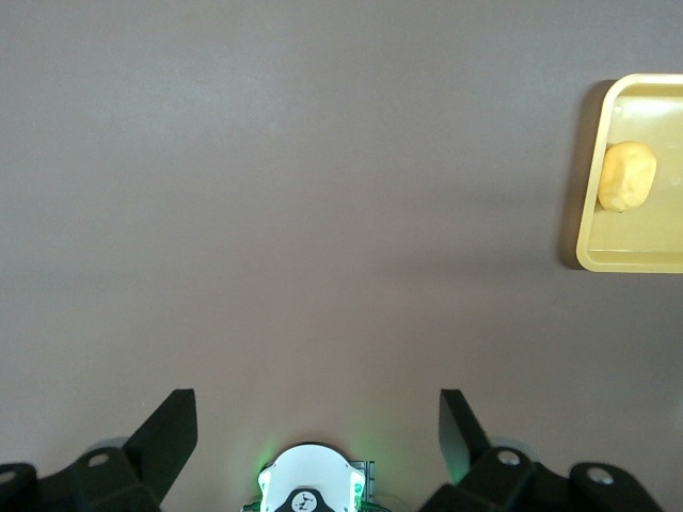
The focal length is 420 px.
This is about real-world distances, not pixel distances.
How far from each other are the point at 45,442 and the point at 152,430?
2.655 ft

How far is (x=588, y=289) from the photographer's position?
0.616 meters

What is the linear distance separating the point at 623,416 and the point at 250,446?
0.625 meters

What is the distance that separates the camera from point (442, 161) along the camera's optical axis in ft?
1.879

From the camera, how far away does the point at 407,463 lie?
2.328ft

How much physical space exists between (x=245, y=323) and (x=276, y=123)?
0.305 m

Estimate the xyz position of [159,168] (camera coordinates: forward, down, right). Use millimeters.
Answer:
(584, -131, -263)

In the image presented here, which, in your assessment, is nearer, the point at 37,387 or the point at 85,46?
the point at 85,46

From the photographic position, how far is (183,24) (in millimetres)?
532

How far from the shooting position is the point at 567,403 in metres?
0.669

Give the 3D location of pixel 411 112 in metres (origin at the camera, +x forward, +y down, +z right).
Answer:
(0.556, -0.200, 0.090)

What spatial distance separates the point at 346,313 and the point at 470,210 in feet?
0.780

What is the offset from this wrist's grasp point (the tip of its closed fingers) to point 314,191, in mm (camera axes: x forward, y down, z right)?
(424, -160, -33)

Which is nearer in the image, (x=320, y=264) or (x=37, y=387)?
(x=320, y=264)

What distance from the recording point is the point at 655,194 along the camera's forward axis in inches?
22.80

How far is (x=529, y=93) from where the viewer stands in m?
0.546

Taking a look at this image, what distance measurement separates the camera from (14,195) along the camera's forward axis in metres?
0.601

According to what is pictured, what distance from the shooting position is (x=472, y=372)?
65.9 centimetres

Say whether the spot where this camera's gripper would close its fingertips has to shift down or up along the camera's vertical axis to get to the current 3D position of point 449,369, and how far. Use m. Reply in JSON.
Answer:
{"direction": "down", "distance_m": 0.112}

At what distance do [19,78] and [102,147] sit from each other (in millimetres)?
134

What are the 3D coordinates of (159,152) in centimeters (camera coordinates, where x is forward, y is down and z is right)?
(57.8, -15.3, -26.0)

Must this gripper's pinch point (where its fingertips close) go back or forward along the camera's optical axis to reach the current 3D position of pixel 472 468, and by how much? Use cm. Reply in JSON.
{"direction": "back", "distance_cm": 5.9}

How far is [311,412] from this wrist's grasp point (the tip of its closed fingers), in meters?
0.559

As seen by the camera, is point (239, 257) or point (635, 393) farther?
point (635, 393)

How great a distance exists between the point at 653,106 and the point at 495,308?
0.344 meters
